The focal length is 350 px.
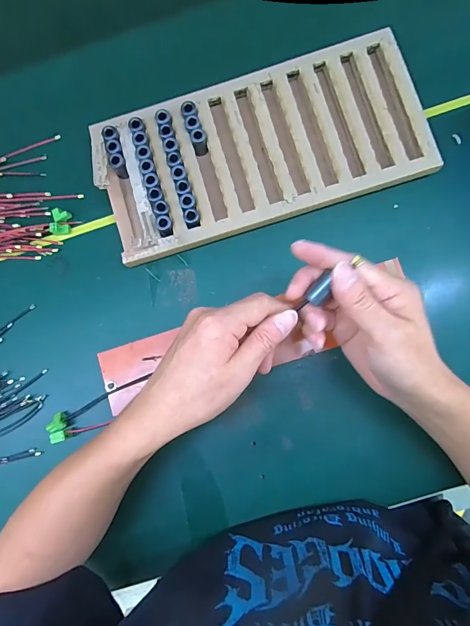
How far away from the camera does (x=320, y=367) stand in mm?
385

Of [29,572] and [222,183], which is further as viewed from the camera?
[222,183]

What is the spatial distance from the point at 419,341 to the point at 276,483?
221 millimetres

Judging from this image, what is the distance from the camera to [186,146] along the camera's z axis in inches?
15.73

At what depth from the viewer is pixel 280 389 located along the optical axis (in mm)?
385

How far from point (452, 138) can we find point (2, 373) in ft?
1.918

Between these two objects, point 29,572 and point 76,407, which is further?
point 76,407

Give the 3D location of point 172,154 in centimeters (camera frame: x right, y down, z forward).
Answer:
(-7.0, -17.8, 39.0)

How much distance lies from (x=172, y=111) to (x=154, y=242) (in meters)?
0.157

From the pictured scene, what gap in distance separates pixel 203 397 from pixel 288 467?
7.09 inches

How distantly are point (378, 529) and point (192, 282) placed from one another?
0.305 metres

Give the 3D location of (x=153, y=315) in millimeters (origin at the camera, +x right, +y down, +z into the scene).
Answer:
(-94, 3, 403)

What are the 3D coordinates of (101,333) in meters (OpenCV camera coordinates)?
(-0.154, 0.024, 0.401)

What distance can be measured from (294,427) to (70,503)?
0.737 ft

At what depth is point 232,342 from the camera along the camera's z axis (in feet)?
0.868

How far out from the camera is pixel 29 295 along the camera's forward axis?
1.352 feet

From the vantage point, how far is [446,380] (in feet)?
0.909

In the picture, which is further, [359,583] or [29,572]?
[29,572]

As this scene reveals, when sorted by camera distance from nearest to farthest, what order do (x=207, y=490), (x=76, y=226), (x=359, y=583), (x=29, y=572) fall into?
(x=359, y=583) < (x=29, y=572) < (x=207, y=490) < (x=76, y=226)

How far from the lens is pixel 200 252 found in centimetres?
40.5

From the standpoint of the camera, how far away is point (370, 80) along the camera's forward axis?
1.299 feet

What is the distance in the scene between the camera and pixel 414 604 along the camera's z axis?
0.235 m

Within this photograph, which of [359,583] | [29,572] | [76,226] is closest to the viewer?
[359,583]
